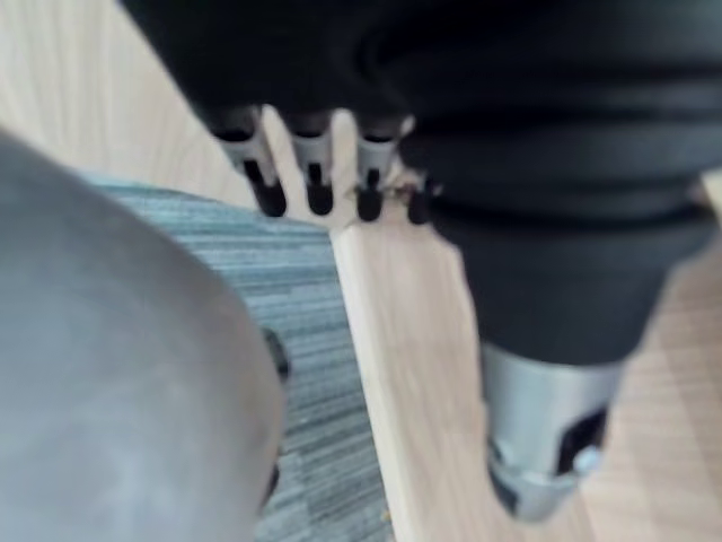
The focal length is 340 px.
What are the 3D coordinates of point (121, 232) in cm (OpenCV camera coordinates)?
(-3.7, -0.7, 5.1)

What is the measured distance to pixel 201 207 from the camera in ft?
1.534

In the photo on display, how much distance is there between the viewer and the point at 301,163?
0.463 ft

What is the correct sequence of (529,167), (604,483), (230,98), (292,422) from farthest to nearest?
(604,483) → (292,422) → (230,98) → (529,167)

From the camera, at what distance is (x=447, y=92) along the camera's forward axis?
4.1cm

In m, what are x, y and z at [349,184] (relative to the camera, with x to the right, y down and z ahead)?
(-0.023, -0.112, 0.397)

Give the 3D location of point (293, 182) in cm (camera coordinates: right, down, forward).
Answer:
(-8.6, -11.3, 39.1)

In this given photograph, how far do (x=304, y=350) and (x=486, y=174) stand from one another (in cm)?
46.6

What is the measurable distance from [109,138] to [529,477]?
0.404m

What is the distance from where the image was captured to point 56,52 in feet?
0.757

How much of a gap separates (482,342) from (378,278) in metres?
0.448

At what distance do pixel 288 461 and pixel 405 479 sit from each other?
6.09 inches

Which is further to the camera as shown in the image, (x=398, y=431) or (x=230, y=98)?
(x=398, y=431)

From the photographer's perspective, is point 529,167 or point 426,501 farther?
point 426,501

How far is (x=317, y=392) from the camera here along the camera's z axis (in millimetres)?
474

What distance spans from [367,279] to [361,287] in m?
0.014

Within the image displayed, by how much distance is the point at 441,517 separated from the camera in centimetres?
45.1

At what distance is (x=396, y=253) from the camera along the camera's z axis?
1.740 feet

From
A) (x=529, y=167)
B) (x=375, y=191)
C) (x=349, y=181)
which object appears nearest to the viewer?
(x=529, y=167)

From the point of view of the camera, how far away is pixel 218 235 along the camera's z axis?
1.536ft

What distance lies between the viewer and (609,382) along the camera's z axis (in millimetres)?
45

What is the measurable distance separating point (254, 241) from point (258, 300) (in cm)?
8.8
